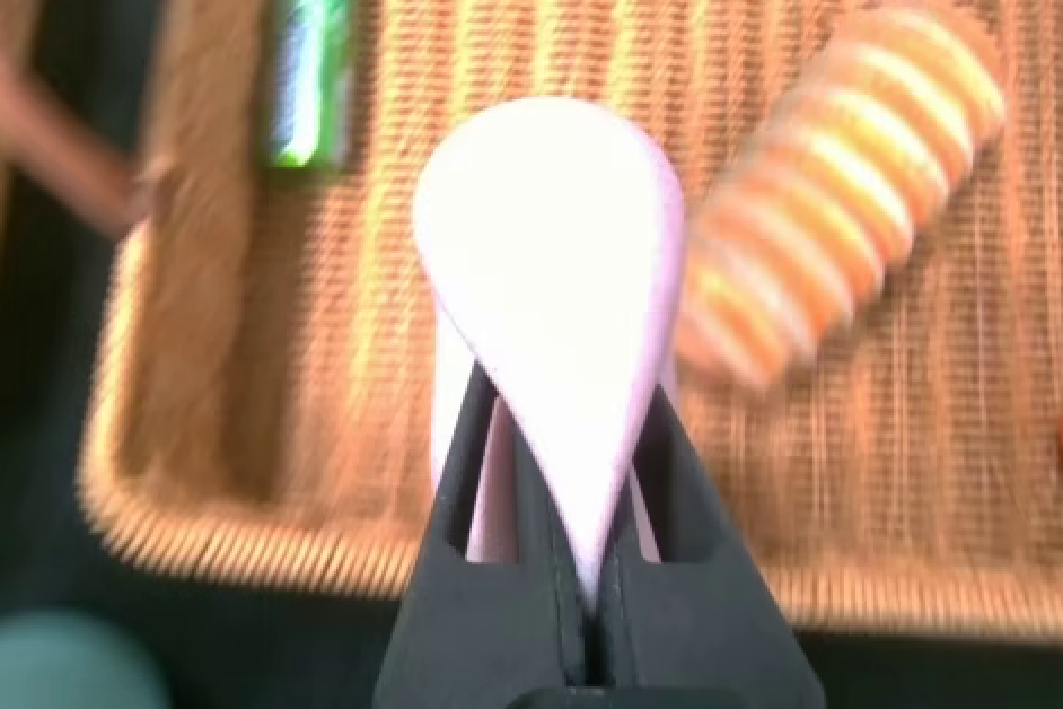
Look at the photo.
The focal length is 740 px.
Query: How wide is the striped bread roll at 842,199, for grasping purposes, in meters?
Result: About 0.064 meters
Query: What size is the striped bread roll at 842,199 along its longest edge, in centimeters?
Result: About 14.0 centimeters
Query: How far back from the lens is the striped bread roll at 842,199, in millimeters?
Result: About 226 millimeters
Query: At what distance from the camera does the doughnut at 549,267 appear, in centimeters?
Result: About 9.6 centimeters
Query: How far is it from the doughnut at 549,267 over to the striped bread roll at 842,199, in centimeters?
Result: About 16.9 centimeters
